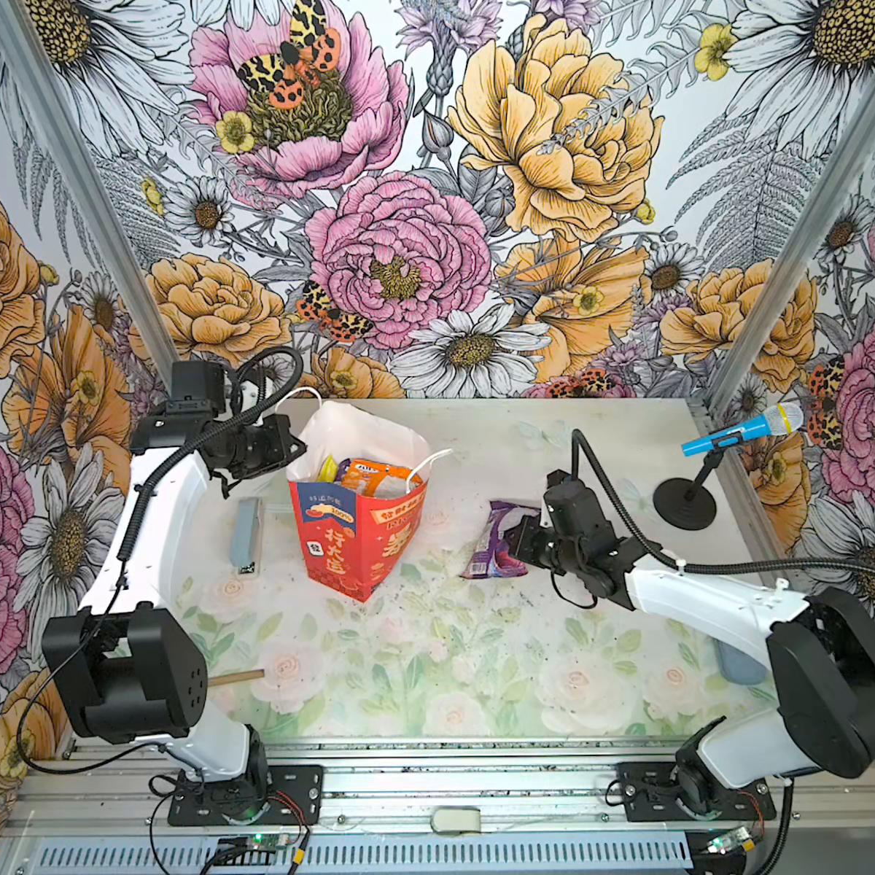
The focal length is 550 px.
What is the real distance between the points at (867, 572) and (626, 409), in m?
0.551
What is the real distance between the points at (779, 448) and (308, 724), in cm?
98.5
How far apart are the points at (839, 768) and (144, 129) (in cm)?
114.8
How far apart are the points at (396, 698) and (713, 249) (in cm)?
94.5
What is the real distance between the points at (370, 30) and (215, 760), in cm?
93.2
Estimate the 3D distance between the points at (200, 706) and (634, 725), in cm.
62.5
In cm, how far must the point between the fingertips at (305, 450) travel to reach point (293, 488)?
7.6
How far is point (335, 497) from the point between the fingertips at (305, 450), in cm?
9.4
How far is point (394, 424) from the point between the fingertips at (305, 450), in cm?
13.8
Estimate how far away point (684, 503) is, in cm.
104.9
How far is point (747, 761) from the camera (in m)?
0.587
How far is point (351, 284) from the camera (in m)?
1.049
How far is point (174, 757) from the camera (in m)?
0.543
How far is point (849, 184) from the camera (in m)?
0.877
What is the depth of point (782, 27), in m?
0.754
